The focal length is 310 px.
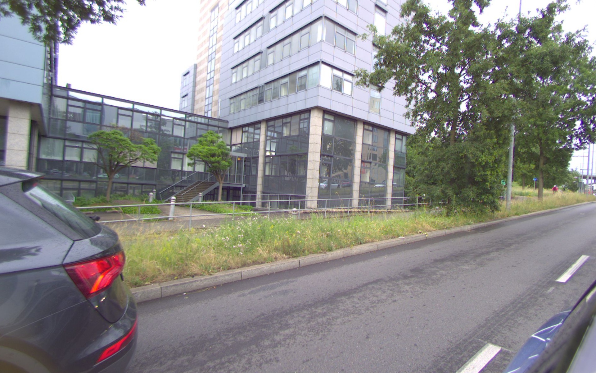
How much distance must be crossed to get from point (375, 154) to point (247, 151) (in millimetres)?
13134

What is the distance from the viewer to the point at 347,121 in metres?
26.4

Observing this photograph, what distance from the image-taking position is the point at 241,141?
1329 inches

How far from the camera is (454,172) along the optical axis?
12279 millimetres

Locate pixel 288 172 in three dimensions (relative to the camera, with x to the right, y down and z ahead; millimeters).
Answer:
(-463, -856, 26678)

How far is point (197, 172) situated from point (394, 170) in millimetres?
19815

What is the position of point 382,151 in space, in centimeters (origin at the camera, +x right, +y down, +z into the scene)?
(851, -292, 2948)

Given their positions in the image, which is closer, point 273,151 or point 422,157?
point 422,157

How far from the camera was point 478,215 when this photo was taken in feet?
39.1

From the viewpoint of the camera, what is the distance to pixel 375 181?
28.9 meters

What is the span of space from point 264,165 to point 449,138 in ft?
60.6

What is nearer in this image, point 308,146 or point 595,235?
point 595,235

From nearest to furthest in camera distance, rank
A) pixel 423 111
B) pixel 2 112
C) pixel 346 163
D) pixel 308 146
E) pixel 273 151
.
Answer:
pixel 423 111
pixel 2 112
pixel 308 146
pixel 346 163
pixel 273 151

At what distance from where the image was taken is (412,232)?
28.2ft

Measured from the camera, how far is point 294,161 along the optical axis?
3192 cm

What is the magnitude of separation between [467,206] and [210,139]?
19.7m

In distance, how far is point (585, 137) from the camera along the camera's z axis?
69.7 feet

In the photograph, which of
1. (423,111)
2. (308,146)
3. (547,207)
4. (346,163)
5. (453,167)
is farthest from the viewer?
(346,163)

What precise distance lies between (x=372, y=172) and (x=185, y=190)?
58.4 feet

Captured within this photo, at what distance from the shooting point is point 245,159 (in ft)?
108

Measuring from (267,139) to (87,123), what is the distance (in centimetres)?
1587

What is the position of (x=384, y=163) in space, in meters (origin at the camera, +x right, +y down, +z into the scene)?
(8.74, -1.75, 29.64)

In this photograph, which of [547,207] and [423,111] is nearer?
[423,111]
